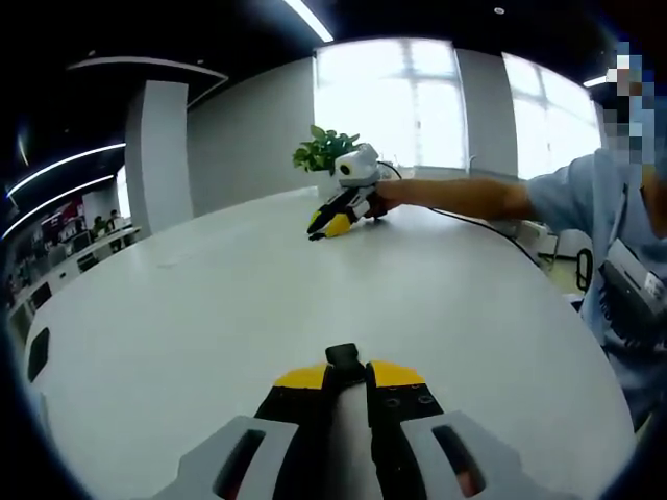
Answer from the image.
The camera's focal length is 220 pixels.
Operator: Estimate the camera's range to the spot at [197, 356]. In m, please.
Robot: Maybe 0.128 m.
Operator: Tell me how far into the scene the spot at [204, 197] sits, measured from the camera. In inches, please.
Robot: Roughly 114.6 in from the viewpoint.
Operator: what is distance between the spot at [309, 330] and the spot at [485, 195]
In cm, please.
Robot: Estimated: 38.2 cm.
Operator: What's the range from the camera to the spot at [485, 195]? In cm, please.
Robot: I'd estimate 33.4 cm.
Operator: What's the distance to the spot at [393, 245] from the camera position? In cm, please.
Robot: It's roughly 32.4 cm from the lens.
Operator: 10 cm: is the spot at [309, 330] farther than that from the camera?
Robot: yes
